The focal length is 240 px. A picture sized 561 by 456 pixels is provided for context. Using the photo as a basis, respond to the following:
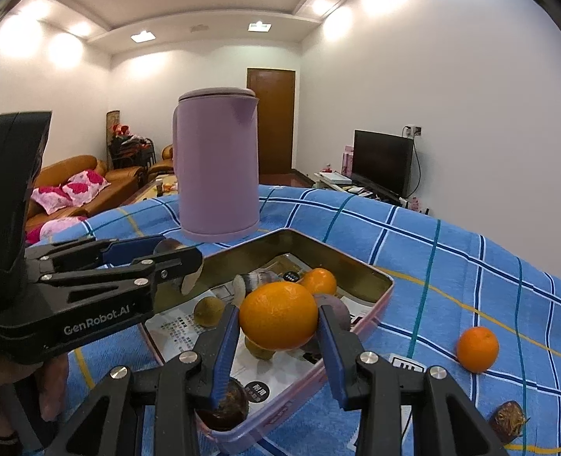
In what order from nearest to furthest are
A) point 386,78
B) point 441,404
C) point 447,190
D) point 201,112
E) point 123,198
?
point 441,404 < point 201,112 < point 447,190 < point 386,78 < point 123,198

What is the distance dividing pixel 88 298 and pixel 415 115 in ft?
6.516

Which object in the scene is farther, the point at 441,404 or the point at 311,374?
the point at 311,374

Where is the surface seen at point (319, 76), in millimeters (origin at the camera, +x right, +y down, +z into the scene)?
(577, -2273, 3019)

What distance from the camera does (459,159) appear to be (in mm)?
1142

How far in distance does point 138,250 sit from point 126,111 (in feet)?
15.313

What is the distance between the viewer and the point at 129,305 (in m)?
0.083

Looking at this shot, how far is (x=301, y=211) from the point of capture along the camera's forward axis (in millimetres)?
398

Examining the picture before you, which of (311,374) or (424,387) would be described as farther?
(311,374)

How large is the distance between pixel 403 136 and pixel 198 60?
12.245 ft

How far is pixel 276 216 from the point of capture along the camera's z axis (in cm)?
42.1

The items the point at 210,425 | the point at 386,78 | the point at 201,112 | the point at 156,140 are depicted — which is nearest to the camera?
the point at 210,425

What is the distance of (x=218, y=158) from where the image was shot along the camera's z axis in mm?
312

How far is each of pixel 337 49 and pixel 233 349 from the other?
11.110 feet

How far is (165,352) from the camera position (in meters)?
0.163

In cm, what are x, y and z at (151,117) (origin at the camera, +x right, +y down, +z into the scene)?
(-226.7, -202.6, 349.8)

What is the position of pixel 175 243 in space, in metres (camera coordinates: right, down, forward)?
(-0.083, 0.011, 0.176)

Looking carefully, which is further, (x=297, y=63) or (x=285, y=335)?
(x=297, y=63)

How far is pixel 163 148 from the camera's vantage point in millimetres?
3765

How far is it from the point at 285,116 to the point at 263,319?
14.683ft

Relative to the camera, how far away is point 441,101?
3.899 ft

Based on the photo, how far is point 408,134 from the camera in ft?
5.080

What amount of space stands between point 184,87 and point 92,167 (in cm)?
209.2
